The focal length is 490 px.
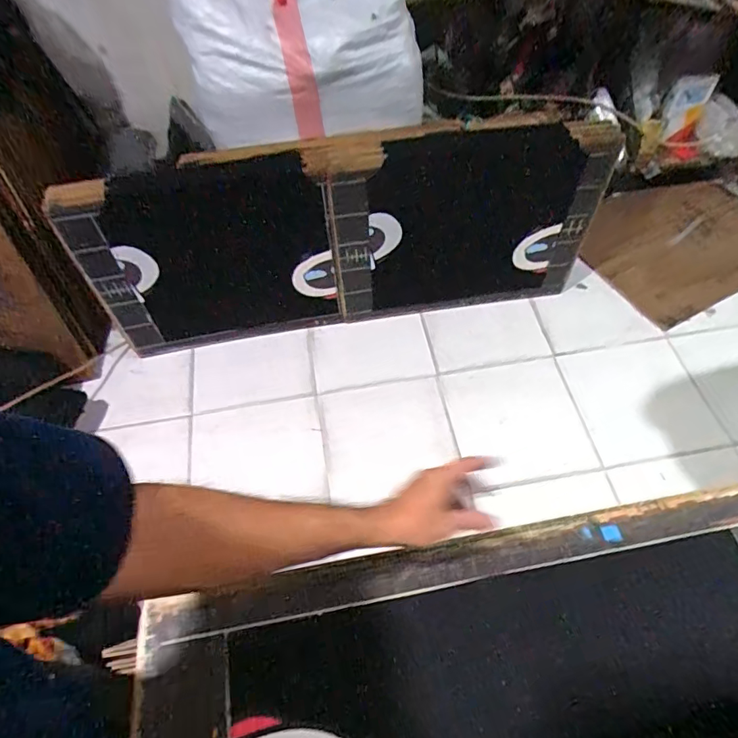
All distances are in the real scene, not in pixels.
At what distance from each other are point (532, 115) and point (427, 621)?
162.3cm

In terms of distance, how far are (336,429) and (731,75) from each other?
6.051ft

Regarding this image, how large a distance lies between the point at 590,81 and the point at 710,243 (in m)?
0.821

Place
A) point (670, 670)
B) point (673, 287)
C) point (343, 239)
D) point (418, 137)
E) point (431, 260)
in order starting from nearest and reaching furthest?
point (670, 670) → point (418, 137) → point (343, 239) → point (431, 260) → point (673, 287)

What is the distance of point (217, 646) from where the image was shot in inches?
20.21

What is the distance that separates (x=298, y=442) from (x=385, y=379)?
351mm

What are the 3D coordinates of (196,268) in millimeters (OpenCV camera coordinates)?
(-553, -324, 1554)

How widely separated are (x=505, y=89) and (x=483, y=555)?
1.655 metres

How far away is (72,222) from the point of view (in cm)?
129.3

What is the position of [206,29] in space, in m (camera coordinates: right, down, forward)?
(-0.345, -0.723, 1.032)

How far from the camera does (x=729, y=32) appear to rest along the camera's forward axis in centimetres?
154.3

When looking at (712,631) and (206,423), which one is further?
(206,423)

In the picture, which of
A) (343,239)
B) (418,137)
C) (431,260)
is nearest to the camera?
(418,137)

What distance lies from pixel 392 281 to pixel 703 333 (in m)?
1.068

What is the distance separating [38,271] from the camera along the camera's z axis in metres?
1.448

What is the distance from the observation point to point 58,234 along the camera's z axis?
4.396 feet

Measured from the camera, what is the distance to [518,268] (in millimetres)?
1636

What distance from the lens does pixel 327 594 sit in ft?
1.778

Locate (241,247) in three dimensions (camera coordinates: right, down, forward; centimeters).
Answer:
(-39.7, -37.6, 150.4)

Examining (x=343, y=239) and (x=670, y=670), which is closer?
(x=670, y=670)

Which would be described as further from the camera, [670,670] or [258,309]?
[258,309]

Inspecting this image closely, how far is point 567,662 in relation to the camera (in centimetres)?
52.0

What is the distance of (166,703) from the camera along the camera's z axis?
0.478m
